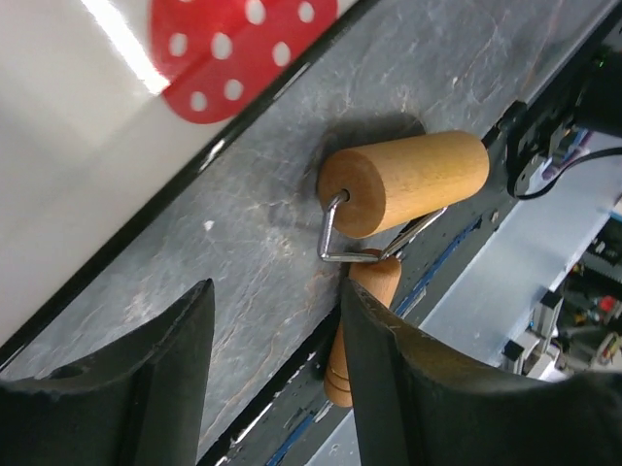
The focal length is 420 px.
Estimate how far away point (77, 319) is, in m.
0.150
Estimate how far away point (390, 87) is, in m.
0.205
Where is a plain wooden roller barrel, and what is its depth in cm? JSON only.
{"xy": [404, 177], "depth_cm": 18.3}
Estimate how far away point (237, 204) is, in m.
0.175
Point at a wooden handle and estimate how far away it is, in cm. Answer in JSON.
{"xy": [375, 276], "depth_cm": 23.9}
